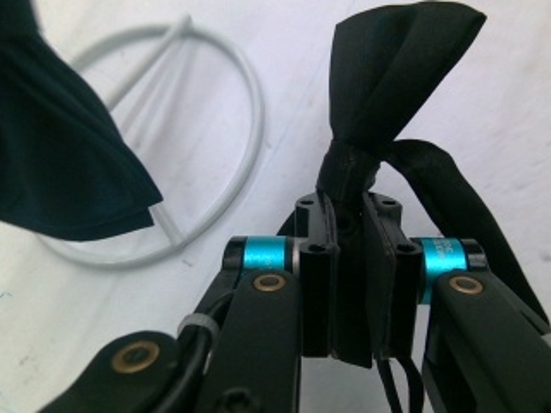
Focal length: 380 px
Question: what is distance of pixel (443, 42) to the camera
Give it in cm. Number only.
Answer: 7.7

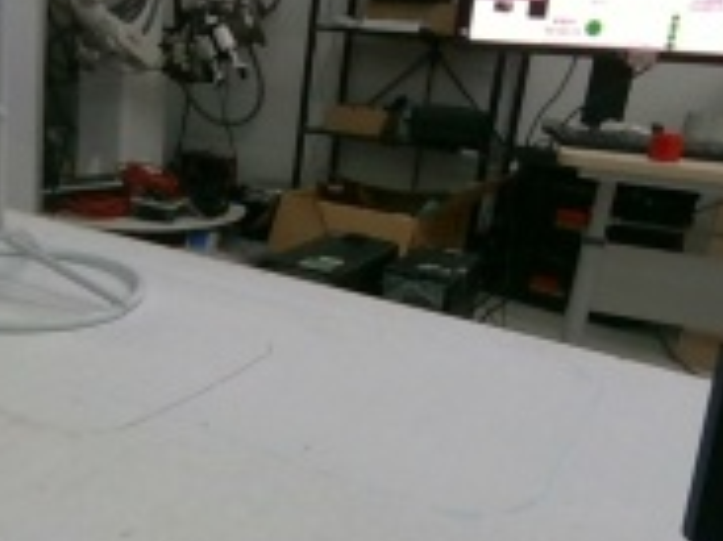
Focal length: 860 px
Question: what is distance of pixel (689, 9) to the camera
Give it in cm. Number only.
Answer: 167.8

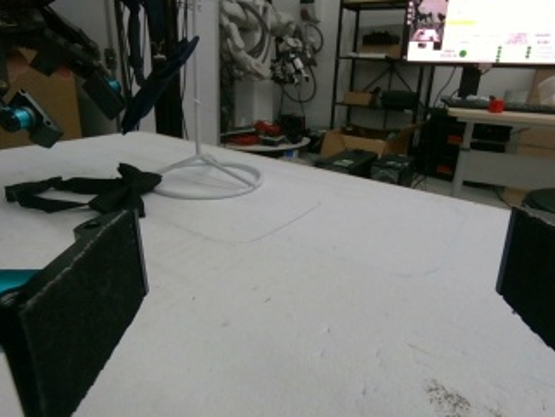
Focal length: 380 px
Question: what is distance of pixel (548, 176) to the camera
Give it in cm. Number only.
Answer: 162.1

